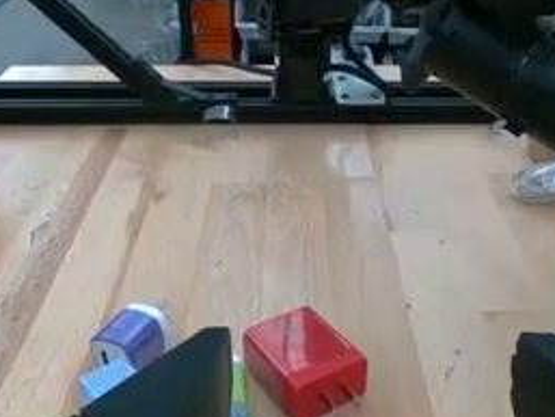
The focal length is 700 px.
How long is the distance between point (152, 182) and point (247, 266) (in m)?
0.154

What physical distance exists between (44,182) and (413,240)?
0.313 meters

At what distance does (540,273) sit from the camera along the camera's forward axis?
1.558 ft

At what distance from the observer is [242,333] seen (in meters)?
0.422

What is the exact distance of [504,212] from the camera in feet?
1.795

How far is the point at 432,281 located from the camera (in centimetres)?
46.7

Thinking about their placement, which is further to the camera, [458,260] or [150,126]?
[150,126]

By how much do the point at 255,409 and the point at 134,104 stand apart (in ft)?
1.362

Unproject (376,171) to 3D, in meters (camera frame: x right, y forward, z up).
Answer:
(0.087, 0.611, 0.031)

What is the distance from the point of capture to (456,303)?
447 millimetres

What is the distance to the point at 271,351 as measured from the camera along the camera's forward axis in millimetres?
371

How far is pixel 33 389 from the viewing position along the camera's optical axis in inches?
15.15

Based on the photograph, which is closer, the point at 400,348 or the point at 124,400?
the point at 124,400

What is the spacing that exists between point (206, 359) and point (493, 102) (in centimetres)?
32.4

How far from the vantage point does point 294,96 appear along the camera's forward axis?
0.708m

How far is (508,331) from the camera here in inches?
16.55

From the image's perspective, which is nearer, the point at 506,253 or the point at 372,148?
the point at 506,253

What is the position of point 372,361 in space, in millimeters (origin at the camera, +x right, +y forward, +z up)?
(55, 399, -89)

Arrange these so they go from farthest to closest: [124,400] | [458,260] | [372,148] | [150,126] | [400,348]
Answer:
[150,126]
[372,148]
[458,260]
[400,348]
[124,400]

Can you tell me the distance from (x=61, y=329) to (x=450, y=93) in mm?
472

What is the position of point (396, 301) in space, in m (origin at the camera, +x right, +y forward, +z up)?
(0.077, 0.448, -0.060)

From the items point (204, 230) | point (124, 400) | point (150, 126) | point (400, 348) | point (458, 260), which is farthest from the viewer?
point (150, 126)

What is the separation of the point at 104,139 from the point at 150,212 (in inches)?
6.25
